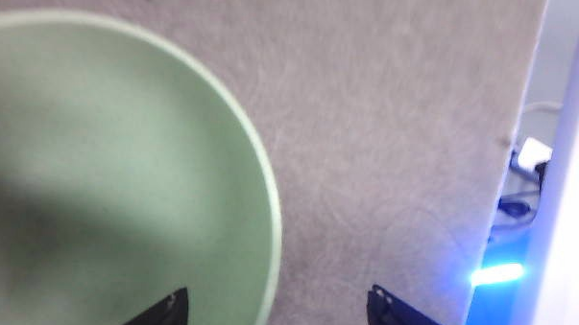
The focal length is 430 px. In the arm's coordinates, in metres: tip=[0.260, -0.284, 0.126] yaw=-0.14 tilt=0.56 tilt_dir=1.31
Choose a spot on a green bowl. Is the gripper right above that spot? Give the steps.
Green bowl: at (121, 188)
Going straight down, the gripper lands at: (270, 301)
Gap right in the picture ≈ -0.074 m
Gap up in the picture ≈ 0.056 m
Picture right, in the arm's axes = (cos(yaw), sin(yaw)) = (cos(-0.14), sin(-0.14)) = (0.990, -0.140)
Picture up, in the arm's axes = (-sin(yaw), cos(yaw)) = (0.140, 0.990)
Move = gap right × picture right + gap up × picture up = -0.074 × (0.990, -0.140) + 0.056 × (0.140, 0.990) = (-0.065, 0.066) m
Target = tip + move = (0.260, -0.284) + (-0.065, 0.066) = (0.195, -0.218) m
Length of the move = √((-0.065)² + 0.066²) = 0.093 m
Lined up (within 0.02 m)? 0.093 ≥ 0.02, so no
